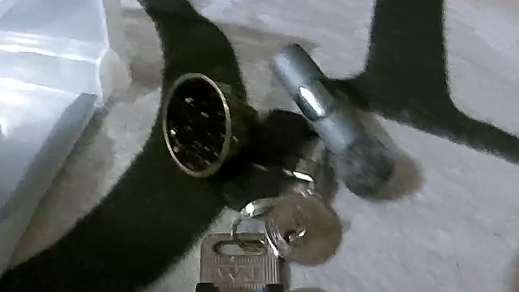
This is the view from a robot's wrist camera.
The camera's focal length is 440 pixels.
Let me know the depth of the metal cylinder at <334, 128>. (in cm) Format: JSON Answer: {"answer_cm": 14.6}
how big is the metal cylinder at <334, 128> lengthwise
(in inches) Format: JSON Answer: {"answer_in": 2.5}
